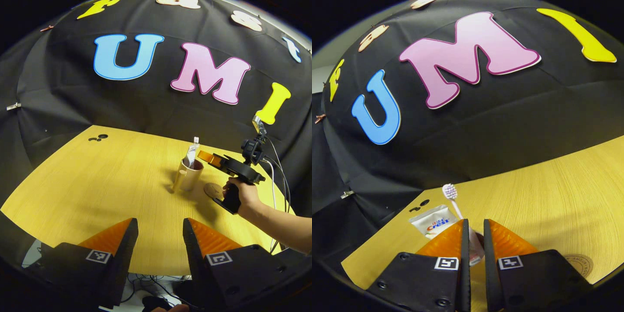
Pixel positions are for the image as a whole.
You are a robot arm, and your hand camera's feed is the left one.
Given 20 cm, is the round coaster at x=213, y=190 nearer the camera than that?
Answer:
no
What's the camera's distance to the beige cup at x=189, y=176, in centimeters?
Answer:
That's 42.2 cm.
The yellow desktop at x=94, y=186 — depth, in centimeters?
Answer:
39.4 cm from the camera.
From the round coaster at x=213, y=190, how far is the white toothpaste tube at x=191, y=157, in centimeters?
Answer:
It comes to 17.1 cm.
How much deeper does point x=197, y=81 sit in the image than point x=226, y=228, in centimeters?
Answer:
by 22.3 cm
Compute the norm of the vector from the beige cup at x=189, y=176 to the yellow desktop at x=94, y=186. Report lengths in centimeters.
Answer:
I get 30.0 cm.
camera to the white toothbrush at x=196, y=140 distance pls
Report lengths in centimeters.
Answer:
About 44.4 cm from the camera.
